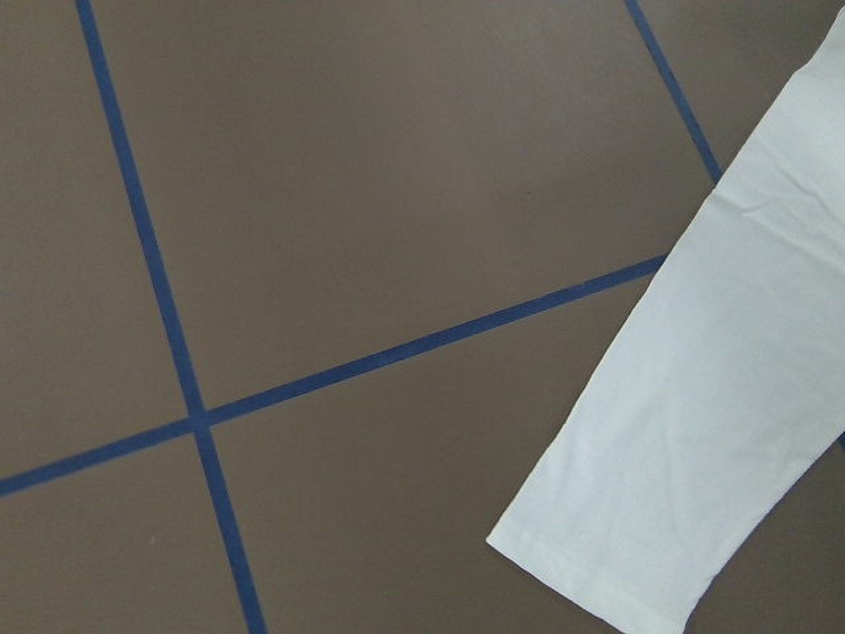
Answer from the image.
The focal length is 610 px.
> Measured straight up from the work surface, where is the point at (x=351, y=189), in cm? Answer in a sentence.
Relative to the work surface, the height of the point at (x=351, y=189) is 0.0 cm.
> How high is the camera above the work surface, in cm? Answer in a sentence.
The lens's height over the work surface is 39.6 cm.
